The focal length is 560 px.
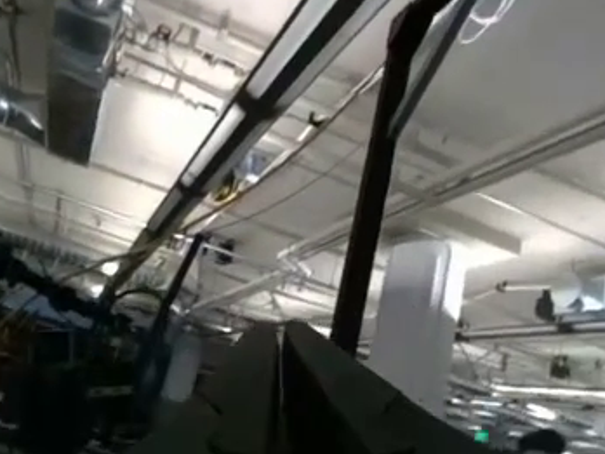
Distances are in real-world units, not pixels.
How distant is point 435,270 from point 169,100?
198.4 cm

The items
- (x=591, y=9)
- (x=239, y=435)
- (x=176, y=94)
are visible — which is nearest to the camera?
(x=239, y=435)

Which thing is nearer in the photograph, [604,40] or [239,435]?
[239,435]

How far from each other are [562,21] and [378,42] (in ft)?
2.278

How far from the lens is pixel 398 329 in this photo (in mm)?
3765

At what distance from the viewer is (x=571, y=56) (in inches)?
94.72

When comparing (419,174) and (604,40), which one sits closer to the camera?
(604,40)

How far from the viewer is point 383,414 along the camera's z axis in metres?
0.069

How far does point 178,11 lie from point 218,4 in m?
0.210

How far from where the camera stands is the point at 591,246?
3.697 meters

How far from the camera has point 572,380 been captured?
197.23 inches

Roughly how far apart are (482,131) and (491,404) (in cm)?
314.8

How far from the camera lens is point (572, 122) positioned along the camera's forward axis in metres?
2.705

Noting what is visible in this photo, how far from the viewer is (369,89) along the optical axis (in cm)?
275.4

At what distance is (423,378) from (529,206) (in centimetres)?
120.9

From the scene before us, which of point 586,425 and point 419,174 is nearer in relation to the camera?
point 419,174

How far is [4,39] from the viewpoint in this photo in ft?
9.531

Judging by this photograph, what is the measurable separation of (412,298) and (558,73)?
1.723 m

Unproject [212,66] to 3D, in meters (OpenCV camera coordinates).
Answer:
(-0.458, -0.806, 2.834)

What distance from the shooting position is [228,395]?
2.82 inches

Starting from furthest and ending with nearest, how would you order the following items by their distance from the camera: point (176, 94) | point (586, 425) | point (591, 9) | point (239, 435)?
1. point (586, 425)
2. point (176, 94)
3. point (591, 9)
4. point (239, 435)

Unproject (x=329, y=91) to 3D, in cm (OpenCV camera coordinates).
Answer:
(12.3, -67.6, 288.3)

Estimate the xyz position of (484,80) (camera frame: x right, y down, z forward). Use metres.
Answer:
(0.789, -0.643, 2.631)
